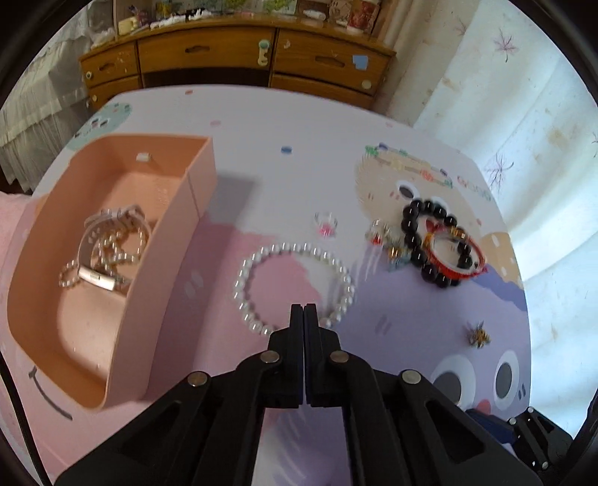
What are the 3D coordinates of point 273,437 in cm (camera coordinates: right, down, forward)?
(-1.4, 10.8, 10.3)

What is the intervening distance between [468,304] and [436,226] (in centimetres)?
8.1

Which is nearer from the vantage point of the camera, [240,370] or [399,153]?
[240,370]

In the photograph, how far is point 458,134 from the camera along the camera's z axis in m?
0.312

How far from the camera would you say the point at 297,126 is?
229 mm

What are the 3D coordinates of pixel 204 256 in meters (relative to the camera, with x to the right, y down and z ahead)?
(-0.063, 0.002, 0.146)

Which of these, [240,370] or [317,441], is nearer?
[240,370]

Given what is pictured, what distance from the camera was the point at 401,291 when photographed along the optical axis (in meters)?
0.160

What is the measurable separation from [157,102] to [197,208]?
0.233m

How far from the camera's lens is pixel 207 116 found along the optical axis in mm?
217

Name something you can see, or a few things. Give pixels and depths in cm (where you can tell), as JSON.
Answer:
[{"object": "white pearl bracelet", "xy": [295, 283]}, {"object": "desk", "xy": [261, 149], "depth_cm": 20.1}, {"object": "open pink cardboard box", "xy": [123, 295]}]

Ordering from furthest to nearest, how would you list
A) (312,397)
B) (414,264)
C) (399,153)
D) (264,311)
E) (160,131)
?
(399,153) > (160,131) > (414,264) > (264,311) > (312,397)

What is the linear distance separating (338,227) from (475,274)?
0.405ft

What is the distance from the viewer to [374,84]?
1.760 feet

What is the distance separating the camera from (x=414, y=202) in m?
0.192

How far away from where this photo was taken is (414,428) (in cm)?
4.2

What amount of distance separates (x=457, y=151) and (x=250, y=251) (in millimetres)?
389

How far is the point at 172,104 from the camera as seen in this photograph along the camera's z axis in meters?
0.222
